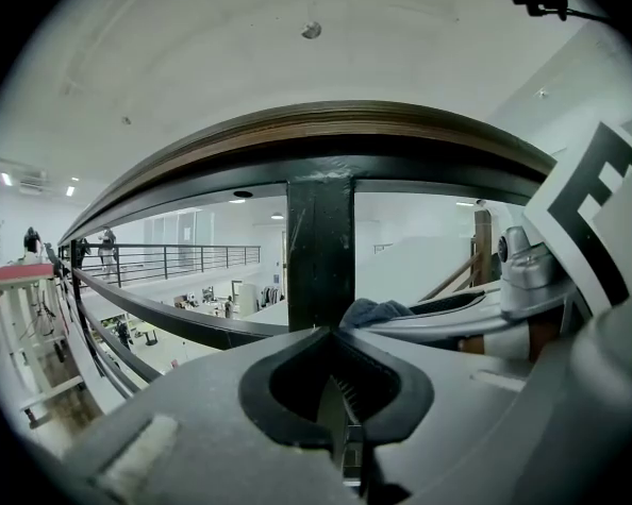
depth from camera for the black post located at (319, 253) 12.4 cm.
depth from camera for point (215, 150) 12.2 cm.
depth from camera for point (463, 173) 10.6 cm.
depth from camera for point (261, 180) 13.3 cm.
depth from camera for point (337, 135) 10.8 cm.
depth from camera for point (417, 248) 147.2 cm.
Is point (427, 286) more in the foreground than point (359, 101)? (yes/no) No.
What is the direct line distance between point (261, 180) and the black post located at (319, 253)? 8.3 cm.
